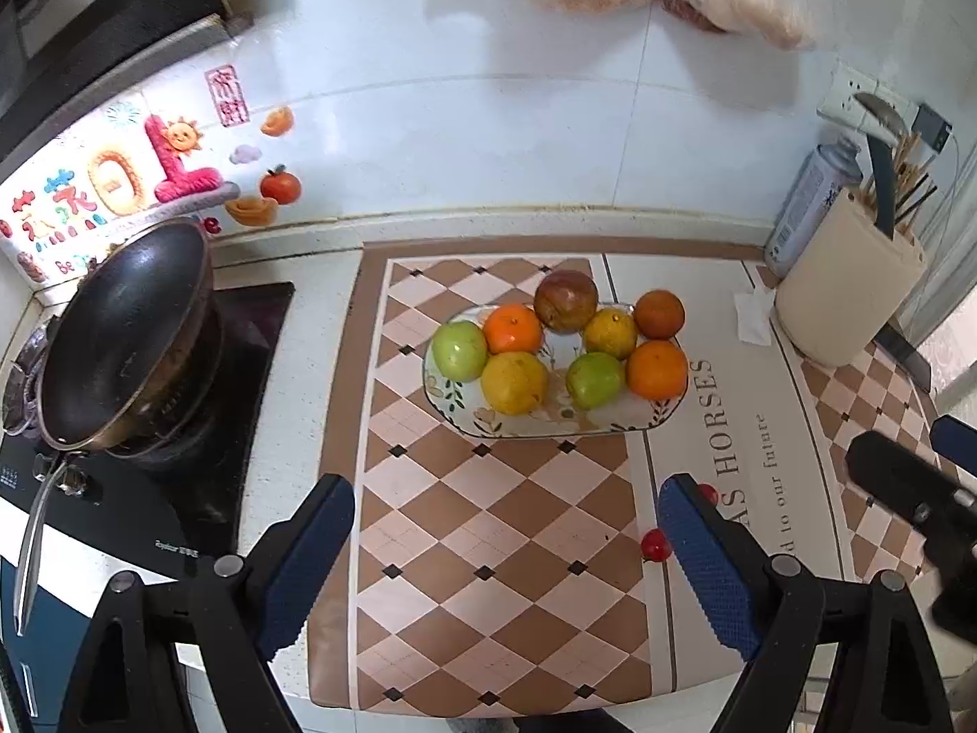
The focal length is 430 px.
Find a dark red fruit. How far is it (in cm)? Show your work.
Position in the image: (566, 300)
Edges: (543, 324), (591, 276)
Apparent span = sqrt((591 - 543)^2 + (324 - 276)^2) = 68 px
True span ≈ 7.1 cm
Distance from the camera = focal length * true span / apparent span = 430 * 7.1 / 68 = 44.9 cm
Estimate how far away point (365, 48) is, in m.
0.342
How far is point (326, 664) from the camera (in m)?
0.292
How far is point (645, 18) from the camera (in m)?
0.322
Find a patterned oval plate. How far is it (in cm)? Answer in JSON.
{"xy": [611, 423], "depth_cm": 41.1}
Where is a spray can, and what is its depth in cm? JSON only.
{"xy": [806, 208], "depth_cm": 45.6}
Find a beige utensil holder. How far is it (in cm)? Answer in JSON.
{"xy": [843, 294], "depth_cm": 38.9}
